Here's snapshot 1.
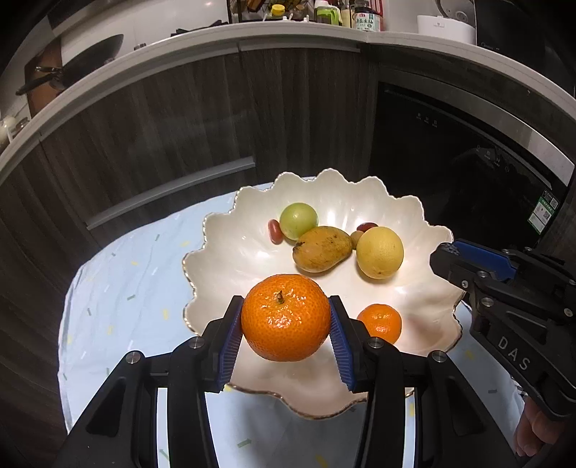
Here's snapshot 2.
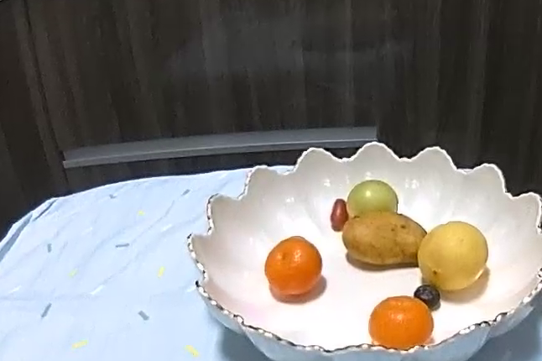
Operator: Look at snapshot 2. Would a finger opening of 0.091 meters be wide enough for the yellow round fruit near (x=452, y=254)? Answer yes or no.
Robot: Yes.
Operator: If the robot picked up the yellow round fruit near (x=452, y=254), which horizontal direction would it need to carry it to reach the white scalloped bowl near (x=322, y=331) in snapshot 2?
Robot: Left.
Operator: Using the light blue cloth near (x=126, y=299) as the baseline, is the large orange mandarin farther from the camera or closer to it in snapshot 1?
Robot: Closer.
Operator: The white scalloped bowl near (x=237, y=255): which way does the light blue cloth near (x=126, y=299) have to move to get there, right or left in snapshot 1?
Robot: Right.
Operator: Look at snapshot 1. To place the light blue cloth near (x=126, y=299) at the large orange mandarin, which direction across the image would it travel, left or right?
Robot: Right.
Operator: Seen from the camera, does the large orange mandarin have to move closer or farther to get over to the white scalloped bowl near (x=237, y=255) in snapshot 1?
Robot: Farther.
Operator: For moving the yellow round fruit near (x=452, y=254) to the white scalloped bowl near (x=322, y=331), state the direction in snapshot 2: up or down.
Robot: Down.
